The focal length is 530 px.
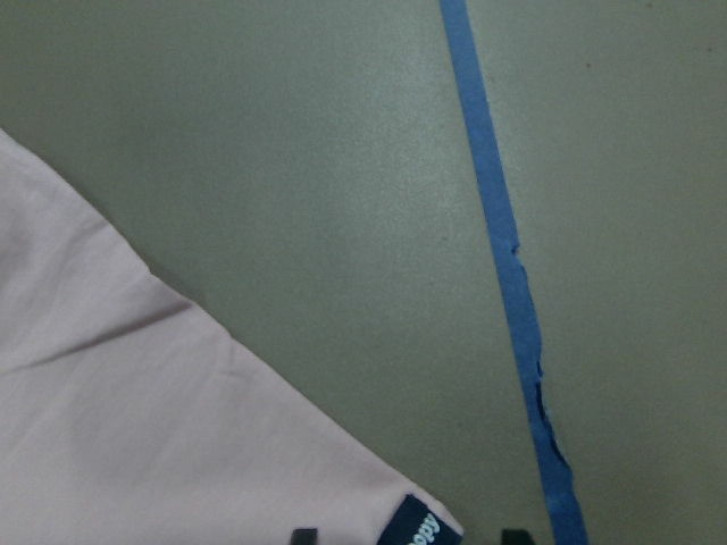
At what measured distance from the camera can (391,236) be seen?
0.610ft

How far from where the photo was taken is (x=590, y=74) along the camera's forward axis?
0.659 ft

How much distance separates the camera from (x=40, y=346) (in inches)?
6.92

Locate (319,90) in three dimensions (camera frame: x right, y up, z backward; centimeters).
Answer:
(-1.7, 7.0, -20.3)

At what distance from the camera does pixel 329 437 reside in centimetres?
16.9

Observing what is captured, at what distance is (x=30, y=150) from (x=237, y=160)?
3.16 inches

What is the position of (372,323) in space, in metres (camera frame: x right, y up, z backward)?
(0.002, -0.018, -0.178)

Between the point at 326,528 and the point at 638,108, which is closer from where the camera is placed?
the point at 326,528

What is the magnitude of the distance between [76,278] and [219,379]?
0.206 ft

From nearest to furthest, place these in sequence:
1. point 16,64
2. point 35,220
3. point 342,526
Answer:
point 342,526 < point 35,220 < point 16,64

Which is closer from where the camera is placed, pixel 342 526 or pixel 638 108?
pixel 342 526

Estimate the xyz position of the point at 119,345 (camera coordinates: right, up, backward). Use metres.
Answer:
(-0.083, -0.025, -0.178)

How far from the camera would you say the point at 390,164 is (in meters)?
0.19

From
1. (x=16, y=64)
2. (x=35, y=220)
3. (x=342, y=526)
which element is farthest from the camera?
(x=16, y=64)

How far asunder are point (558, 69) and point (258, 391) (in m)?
0.16

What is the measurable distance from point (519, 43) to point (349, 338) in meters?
0.13

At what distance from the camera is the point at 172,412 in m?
0.17

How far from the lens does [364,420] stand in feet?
0.56

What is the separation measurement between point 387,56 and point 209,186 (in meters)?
0.09

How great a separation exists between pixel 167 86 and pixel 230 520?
159 millimetres

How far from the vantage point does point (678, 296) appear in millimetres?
177

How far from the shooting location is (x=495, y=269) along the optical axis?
0.18 metres

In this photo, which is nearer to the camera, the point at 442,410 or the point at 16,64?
the point at 442,410
